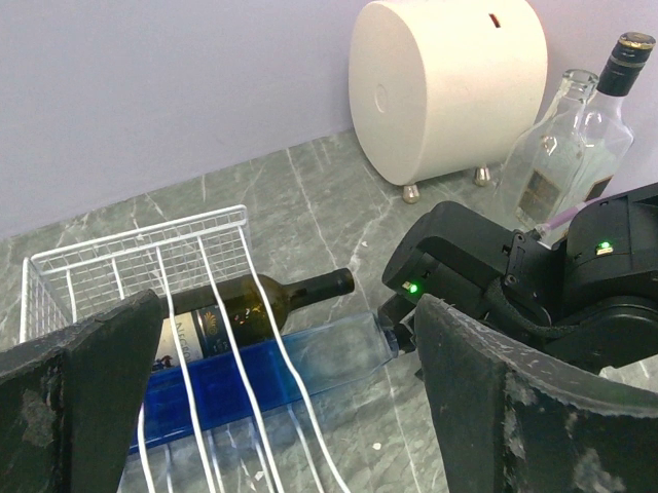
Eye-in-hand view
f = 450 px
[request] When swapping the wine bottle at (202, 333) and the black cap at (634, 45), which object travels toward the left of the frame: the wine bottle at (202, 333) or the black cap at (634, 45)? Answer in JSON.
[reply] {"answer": "the black cap"}
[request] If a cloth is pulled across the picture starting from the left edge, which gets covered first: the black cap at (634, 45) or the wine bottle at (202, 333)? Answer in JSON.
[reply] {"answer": "the wine bottle"}
